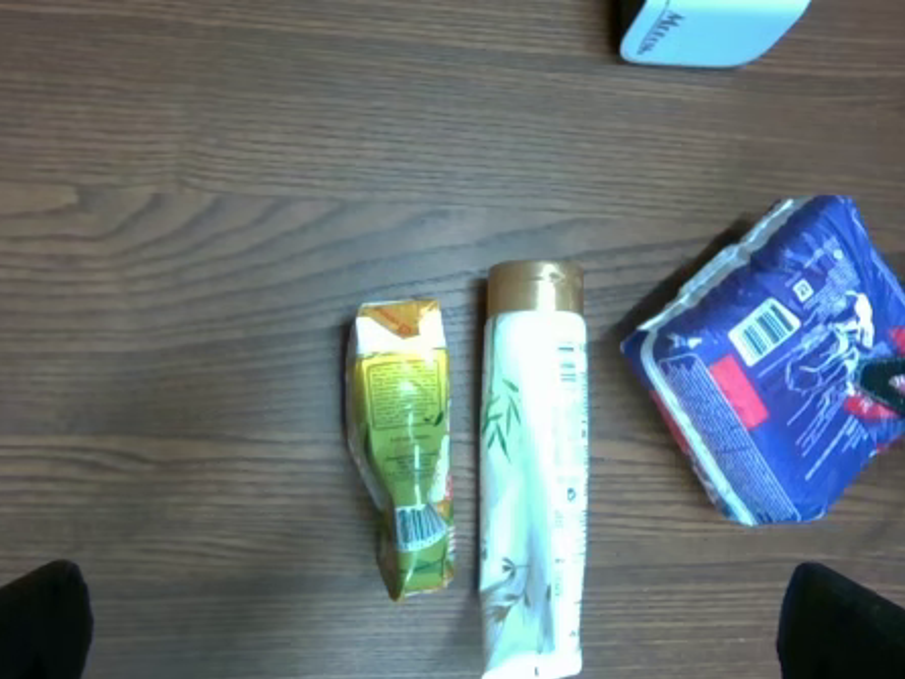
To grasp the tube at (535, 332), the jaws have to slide right.
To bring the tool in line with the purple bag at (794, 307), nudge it right.
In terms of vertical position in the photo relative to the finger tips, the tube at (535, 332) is further up.
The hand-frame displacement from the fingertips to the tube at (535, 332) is 5.0 cm to the right, 4.9 cm down and 21.5 cm forward.
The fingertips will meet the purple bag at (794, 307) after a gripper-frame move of 17.6 cm to the right, 4.1 cm down and 22.6 cm forward.
